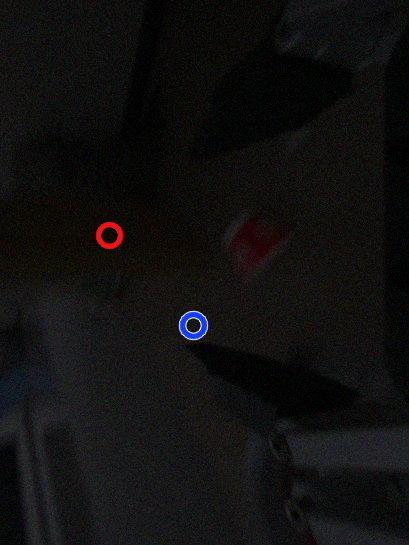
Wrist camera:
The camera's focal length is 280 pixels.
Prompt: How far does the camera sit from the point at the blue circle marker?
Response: About 0.935 meters from the camera.

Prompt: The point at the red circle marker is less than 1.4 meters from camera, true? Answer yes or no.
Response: Yes.

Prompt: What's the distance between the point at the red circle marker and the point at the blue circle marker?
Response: About 0.363 meters, straight-line.

